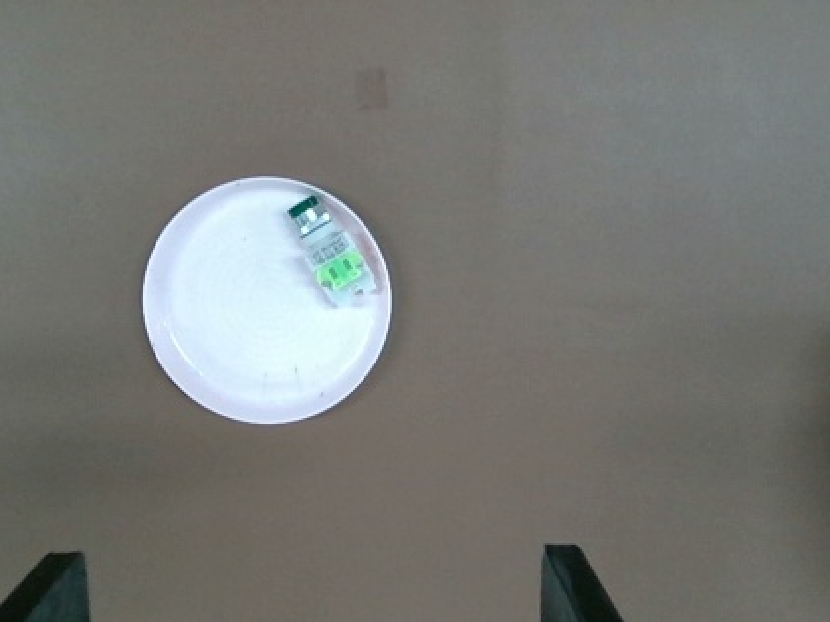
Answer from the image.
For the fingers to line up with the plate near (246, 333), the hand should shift 3.3 in to the left.
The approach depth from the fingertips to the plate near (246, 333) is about 16.7 in.
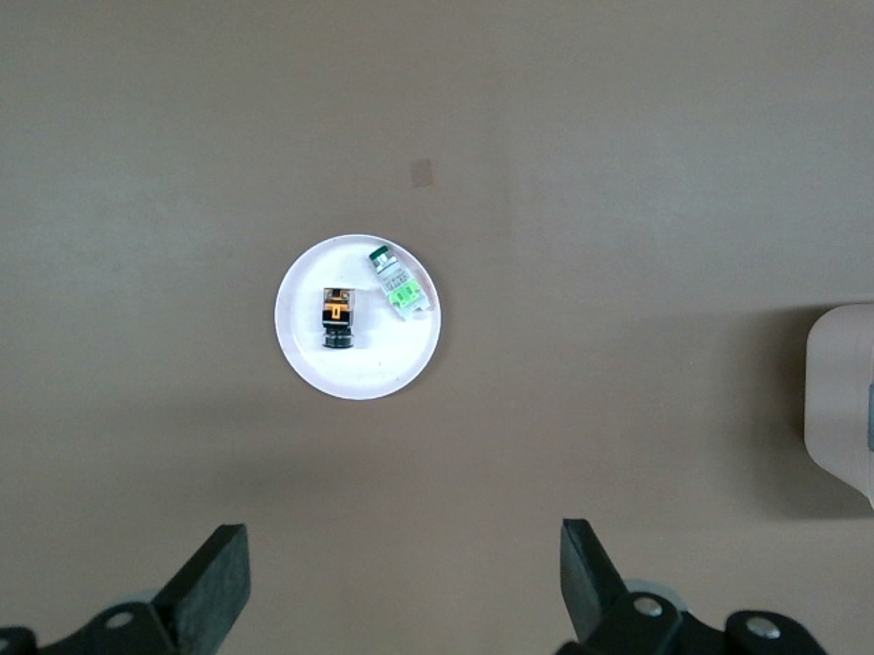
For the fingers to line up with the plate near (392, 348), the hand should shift 1.8 in to the left.
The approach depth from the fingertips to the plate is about 17.6 in.
